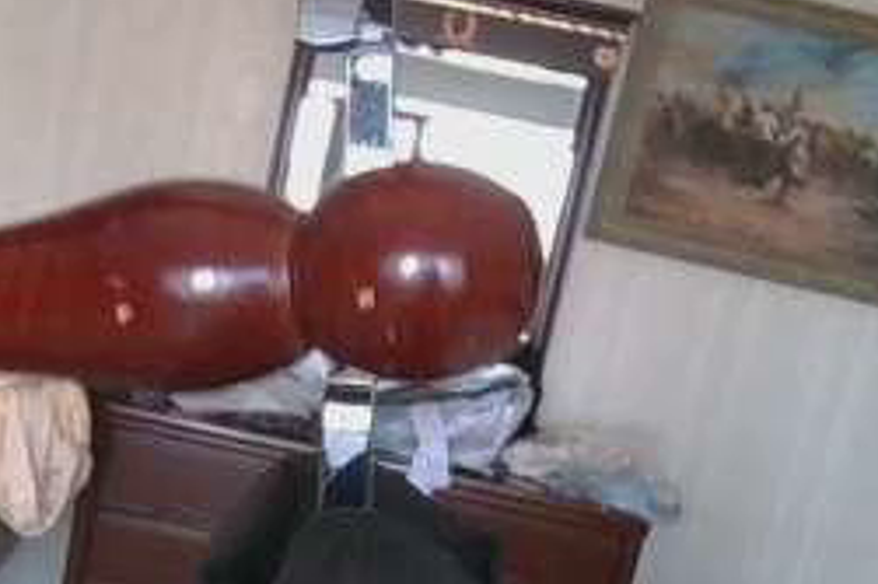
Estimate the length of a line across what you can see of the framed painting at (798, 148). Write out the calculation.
Actual span: about 60.7 cm
Edge pixels: (768, 278), (831, 9)
Span in the image = sqrt((831 - 768)^2 + (278 - 9)^2) = 276 px
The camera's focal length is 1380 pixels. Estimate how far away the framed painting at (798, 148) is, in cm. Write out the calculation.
Depth = focal length * actual span / span in the image = 1380 * 60.7 / 276 = 303.5 cm
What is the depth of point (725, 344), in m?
3.22
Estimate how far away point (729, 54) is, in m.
3.09
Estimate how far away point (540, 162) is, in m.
3.12
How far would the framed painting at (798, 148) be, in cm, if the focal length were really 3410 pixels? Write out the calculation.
Depth = focal length * actual span / span in the image = 3410 * 60.7 / 276 = 750.0 cm
